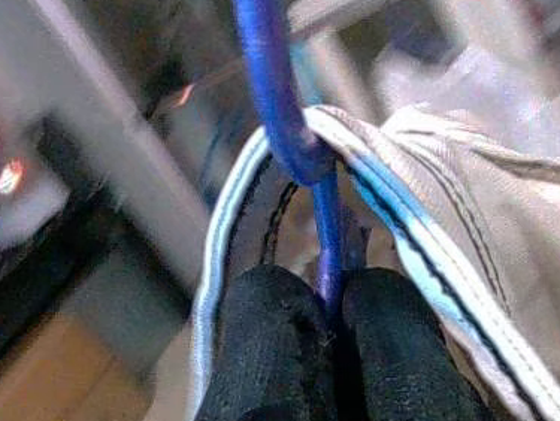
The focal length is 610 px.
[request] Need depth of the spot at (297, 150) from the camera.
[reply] I'd estimate 7.8 cm.
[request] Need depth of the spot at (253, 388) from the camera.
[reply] I'd estimate 6.5 cm.
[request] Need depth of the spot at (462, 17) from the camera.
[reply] I'd estimate 104.8 cm.
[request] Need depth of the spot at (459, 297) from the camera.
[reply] I'd estimate 8.2 cm.
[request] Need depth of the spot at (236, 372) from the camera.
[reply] I'd estimate 6.8 cm.
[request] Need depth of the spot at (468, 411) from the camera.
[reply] I'd estimate 6.4 cm.
